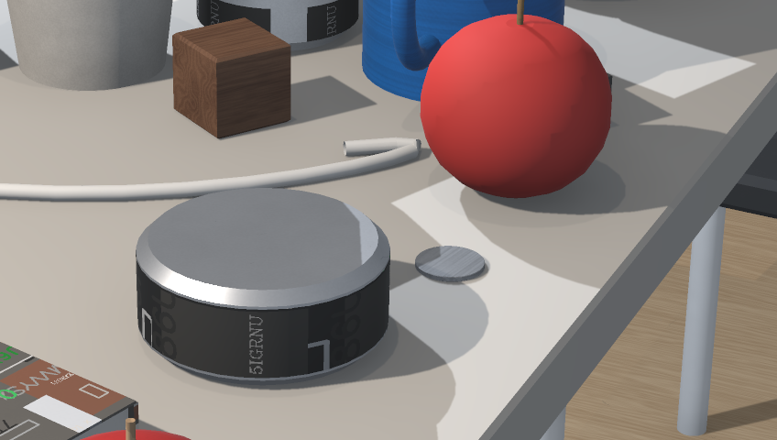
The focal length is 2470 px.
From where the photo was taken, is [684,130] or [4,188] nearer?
[4,188]

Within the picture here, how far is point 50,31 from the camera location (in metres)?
1.011

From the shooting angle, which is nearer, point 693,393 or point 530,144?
point 530,144

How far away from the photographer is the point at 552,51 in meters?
0.906

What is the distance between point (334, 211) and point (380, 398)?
0.251 feet

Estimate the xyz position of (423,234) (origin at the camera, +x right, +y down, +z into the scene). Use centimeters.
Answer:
(1.3, 0.5, 90.9)

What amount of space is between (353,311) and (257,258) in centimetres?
3.7

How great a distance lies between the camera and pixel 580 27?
1.099 m

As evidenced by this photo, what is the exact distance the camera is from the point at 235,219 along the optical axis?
2.745 feet

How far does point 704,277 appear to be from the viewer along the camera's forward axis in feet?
7.452

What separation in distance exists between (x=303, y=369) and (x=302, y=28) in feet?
0.944

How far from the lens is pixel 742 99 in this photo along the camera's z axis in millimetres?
1030

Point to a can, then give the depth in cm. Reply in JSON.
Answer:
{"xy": [263, 286], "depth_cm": 79.3}

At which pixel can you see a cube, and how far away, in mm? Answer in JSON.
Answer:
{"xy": [232, 77], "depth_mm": 973}

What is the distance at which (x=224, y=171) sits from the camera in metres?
0.955

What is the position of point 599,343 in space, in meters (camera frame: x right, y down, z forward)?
(0.075, 0.044, 0.878)

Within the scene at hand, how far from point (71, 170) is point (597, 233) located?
205 millimetres

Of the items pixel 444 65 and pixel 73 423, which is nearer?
pixel 73 423

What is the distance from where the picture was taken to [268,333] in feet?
2.602
